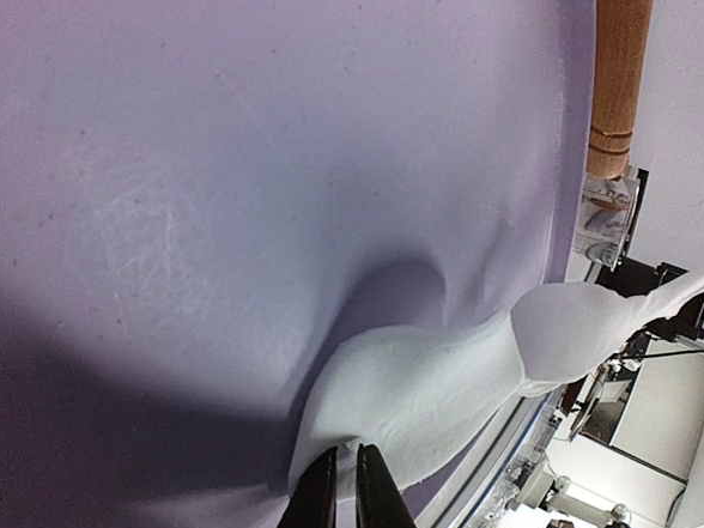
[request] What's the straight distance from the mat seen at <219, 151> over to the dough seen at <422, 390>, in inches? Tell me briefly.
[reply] About 3.1 in apart.
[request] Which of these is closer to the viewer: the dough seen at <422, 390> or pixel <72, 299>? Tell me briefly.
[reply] That's pixel <72, 299>.
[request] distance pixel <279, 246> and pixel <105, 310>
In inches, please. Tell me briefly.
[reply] About 1.1 in, straight-line.
